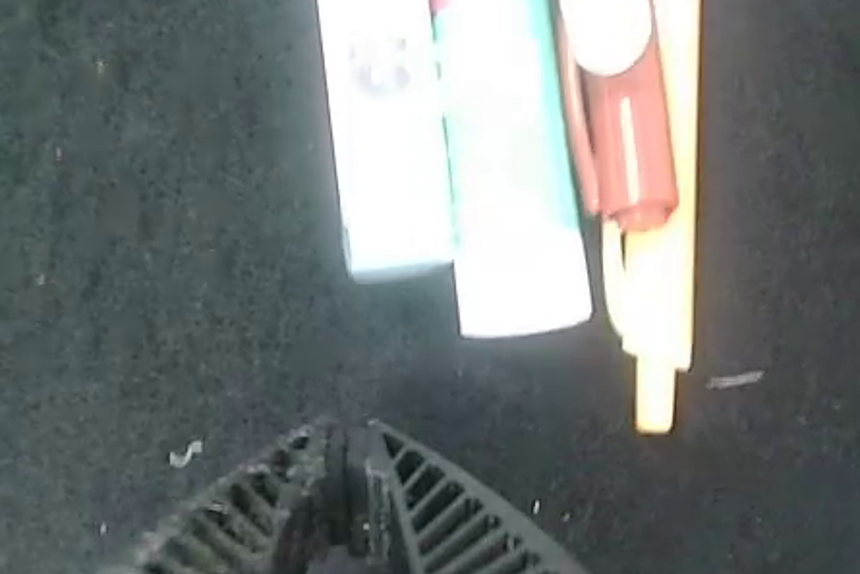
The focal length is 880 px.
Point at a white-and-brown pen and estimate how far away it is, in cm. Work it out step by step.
Location: (619, 95)
Edges: (561, 59), (659, 47)
Apparent span = √((659 − 561)² + (59 − 47)²) = 99 px
Actual span ≈ 1.5 cm
Distance from the camera = focal length × actual span / apparent span = 880 × 1.5 / 99 = 13.3 cm
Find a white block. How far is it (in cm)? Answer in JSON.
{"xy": [375, 74], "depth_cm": 13.6}
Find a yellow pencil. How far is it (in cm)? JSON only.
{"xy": [661, 290], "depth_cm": 14.4}
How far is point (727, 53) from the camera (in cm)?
15.2
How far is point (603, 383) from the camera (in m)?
0.146
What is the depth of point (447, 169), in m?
0.139
